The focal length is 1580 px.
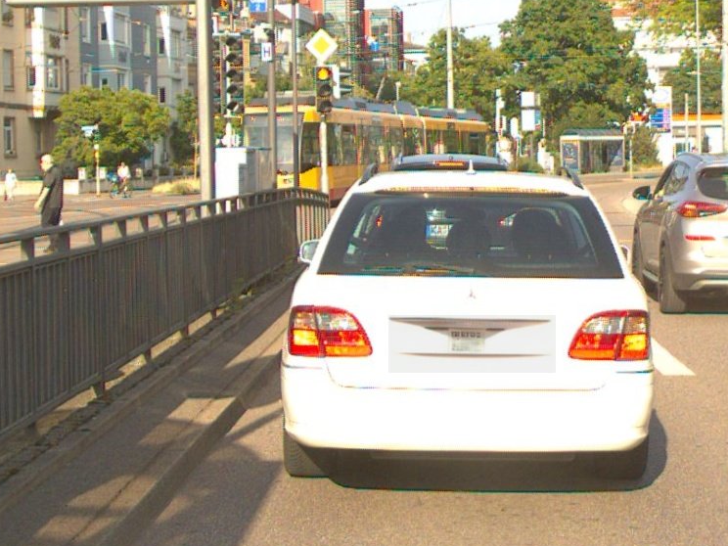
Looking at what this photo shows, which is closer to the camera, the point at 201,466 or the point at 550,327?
the point at 550,327

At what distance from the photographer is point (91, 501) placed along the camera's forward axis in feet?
22.2

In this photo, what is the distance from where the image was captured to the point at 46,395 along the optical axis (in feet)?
25.8

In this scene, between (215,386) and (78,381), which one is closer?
(78,381)

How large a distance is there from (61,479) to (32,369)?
0.70 m

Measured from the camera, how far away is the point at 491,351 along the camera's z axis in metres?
6.95

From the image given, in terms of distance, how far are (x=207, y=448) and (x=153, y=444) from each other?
0.52 metres

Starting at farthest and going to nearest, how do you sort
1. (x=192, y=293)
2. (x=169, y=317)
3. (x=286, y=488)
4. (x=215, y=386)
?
1. (x=192, y=293)
2. (x=169, y=317)
3. (x=215, y=386)
4. (x=286, y=488)

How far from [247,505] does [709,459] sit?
2501mm

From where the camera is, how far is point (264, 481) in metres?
7.73

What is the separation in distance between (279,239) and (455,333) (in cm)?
1135

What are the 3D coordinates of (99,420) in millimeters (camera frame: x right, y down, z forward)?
(-1361, 719, 8379)

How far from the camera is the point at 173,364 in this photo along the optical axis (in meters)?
10.5

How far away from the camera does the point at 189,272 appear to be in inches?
469

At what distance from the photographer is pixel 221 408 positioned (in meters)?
9.19

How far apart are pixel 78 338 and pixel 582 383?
297 cm

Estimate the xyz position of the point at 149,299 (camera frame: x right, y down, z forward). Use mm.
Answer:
(-1387, 159, 10447)

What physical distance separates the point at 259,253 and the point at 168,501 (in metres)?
9.41

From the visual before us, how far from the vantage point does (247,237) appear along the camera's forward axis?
51.1 feet

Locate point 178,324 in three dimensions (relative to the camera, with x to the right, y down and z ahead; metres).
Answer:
(-1.32, 0.34, 11.57)

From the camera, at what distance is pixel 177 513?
23.0ft

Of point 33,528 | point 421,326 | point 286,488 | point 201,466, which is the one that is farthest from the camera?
point 201,466

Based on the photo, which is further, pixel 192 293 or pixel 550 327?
pixel 192 293
